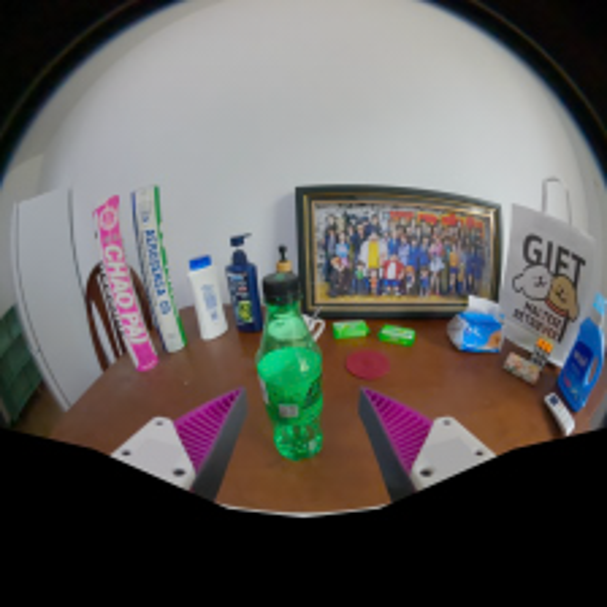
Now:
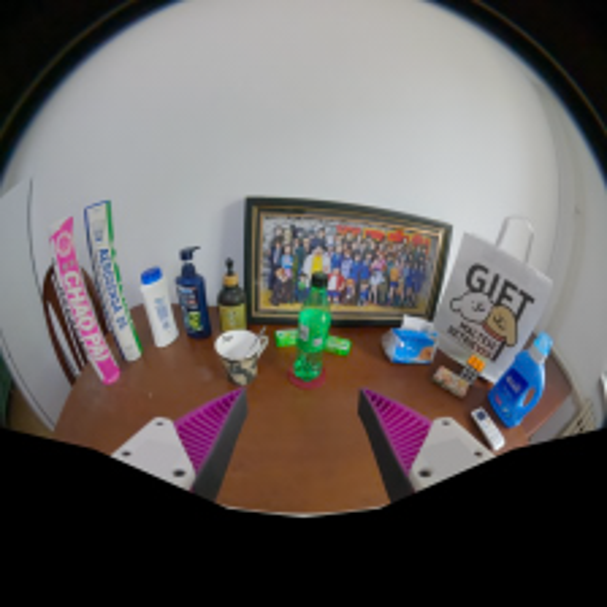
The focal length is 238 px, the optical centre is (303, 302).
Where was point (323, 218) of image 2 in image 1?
[375, 204]
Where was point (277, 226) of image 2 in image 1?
[329, 214]
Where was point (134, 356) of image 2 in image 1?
[176, 346]
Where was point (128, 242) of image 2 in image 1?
[179, 242]
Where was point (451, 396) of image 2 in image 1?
[522, 383]
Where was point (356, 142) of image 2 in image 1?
[394, 131]
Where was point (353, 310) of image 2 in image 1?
[416, 300]
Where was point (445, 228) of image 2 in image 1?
[495, 209]
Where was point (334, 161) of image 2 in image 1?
[377, 150]
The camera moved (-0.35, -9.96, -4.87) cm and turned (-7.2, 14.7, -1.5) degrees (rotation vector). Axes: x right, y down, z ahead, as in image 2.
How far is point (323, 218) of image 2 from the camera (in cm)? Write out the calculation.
In image 1: (375, 204)
Lens distortion: too large to triangulate
Depth by eye ≈ 60.1 cm
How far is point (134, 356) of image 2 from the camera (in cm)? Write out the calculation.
In image 1: (176, 346)
Lens distortion: too large to triangulate
Depth by eye ≈ 48.0 cm
